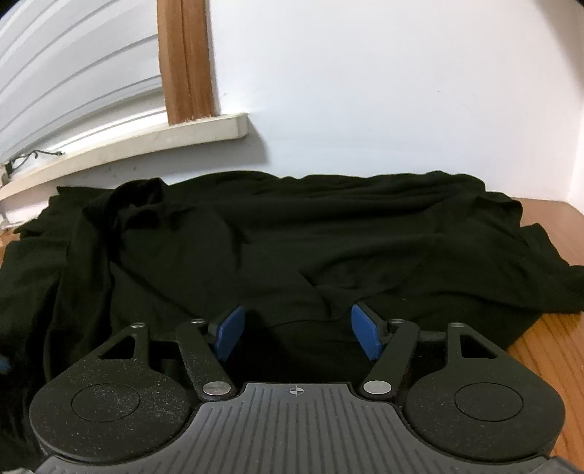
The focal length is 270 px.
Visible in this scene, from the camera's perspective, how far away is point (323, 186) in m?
0.315

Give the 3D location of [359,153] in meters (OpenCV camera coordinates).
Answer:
(0.080, -0.125, 0.334)

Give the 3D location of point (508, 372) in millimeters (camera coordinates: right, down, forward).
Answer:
(60, 35, 54)

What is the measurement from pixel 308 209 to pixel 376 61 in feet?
0.699

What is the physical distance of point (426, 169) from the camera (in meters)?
0.341

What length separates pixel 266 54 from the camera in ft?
0.882

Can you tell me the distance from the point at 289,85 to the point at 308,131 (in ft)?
0.215

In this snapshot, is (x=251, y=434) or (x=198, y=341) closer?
(x=251, y=434)

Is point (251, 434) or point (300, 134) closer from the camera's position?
point (251, 434)

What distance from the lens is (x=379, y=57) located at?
0.266 metres

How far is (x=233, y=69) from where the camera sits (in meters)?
0.278

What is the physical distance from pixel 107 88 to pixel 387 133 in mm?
473

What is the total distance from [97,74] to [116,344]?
1.692 feet

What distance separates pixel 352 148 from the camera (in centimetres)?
33.1

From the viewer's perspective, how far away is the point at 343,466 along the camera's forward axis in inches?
1.46

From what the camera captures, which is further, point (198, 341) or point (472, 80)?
point (472, 80)

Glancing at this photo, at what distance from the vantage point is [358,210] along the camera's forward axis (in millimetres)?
265
